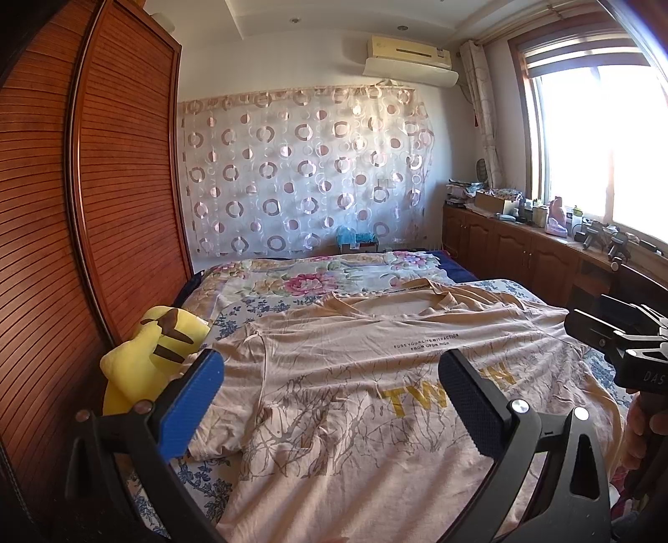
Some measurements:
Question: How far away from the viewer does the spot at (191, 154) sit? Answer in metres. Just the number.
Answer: 1.79

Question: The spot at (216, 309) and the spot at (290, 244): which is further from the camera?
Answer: spot at (290, 244)

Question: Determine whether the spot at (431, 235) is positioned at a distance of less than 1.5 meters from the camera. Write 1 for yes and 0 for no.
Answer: 0

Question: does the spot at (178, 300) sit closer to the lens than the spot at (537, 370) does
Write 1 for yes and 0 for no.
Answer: 0

